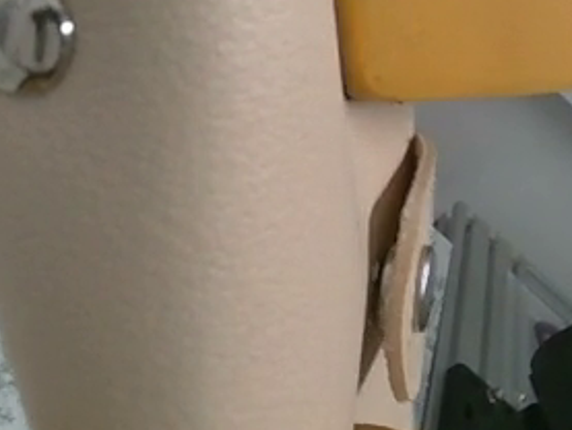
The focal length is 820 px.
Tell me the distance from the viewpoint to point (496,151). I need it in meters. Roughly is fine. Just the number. 0.76
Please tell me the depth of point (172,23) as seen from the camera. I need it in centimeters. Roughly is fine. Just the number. 5
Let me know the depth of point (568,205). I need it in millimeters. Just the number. 773
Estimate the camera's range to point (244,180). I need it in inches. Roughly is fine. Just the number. 2
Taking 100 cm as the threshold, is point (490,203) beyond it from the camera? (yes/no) no
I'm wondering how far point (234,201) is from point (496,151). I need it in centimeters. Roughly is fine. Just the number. 73
